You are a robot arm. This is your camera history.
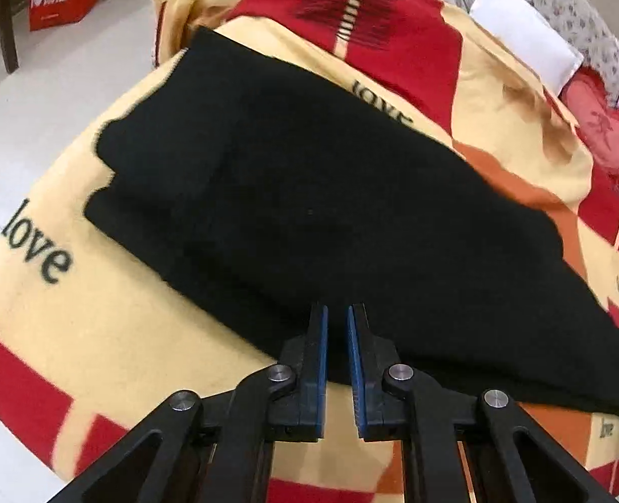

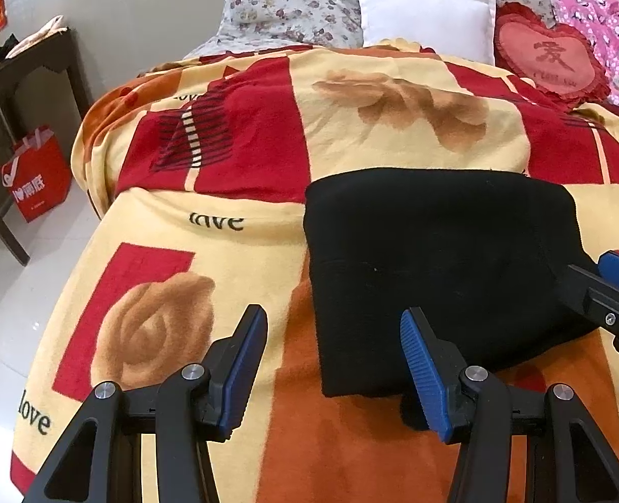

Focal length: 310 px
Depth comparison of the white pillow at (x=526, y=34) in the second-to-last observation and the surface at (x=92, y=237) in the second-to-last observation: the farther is the white pillow at (x=526, y=34) in the second-to-last observation.
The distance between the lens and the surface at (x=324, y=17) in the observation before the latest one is 9.9 in.
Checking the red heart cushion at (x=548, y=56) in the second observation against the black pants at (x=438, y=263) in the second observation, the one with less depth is the black pants.
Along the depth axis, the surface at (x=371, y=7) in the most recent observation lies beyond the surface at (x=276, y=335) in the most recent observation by 16.4 in.
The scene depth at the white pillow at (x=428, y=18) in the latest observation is 22.8 in.
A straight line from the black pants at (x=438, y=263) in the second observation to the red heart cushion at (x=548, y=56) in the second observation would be 35.2 in long.
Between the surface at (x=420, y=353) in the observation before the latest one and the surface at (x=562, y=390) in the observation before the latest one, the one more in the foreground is the surface at (x=420, y=353) in the observation before the latest one.
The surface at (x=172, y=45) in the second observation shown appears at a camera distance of 40.9 in.
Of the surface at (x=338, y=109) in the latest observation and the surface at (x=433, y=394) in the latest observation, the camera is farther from the surface at (x=338, y=109) in the latest observation.
